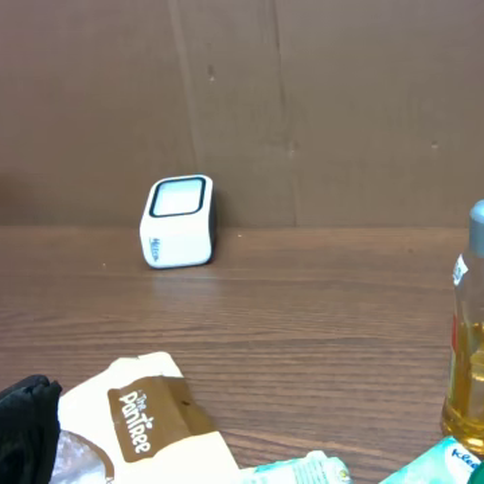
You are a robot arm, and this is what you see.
Compute the distance between the fingertips and the packet at 140,437.
A: 16.1cm B: 25.2cm
B
